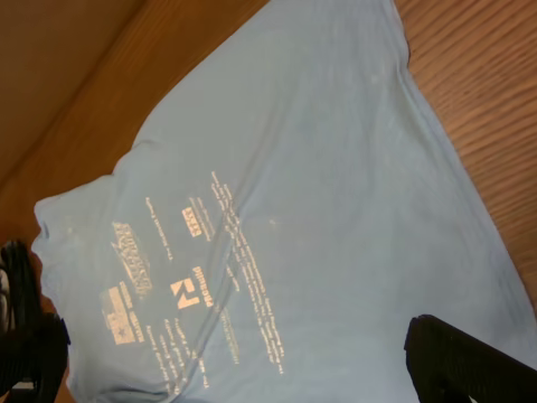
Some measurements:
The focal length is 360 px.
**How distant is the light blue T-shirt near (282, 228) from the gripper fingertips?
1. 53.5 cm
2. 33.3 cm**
2

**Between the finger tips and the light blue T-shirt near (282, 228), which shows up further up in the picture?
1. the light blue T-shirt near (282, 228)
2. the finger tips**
1

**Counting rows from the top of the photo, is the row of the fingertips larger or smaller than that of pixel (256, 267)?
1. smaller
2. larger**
2

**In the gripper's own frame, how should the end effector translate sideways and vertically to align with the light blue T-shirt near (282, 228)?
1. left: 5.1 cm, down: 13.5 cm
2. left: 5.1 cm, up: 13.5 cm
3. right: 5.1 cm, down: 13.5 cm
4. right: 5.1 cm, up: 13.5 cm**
3

